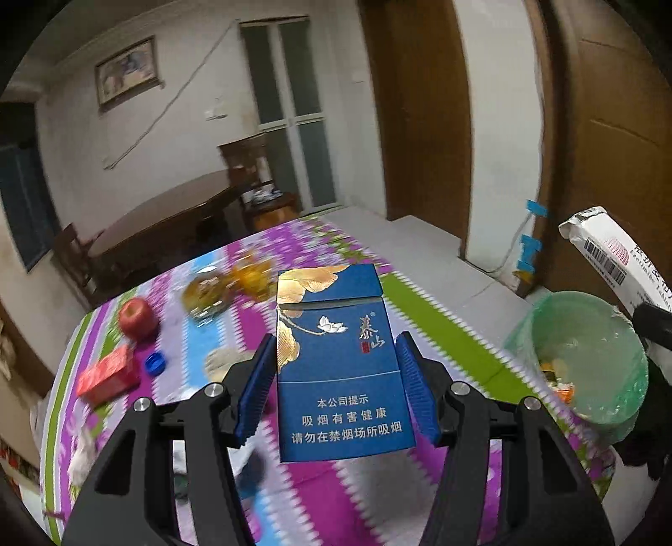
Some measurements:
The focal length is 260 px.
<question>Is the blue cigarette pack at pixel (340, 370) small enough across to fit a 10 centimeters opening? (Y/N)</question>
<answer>Y.</answer>
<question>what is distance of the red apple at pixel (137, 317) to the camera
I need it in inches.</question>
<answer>Roughly 12.7 inches.</answer>
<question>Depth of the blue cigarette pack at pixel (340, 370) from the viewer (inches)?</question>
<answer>Roughly 4.3 inches.</answer>
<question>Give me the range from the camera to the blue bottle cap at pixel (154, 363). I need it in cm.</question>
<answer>Roughly 29.7 centimeters.</answer>
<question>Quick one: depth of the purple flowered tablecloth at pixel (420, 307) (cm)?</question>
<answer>Roughly 32.9 centimeters.</answer>
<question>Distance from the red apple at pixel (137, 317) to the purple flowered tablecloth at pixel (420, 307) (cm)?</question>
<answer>Roughly 44.0 centimeters.</answer>
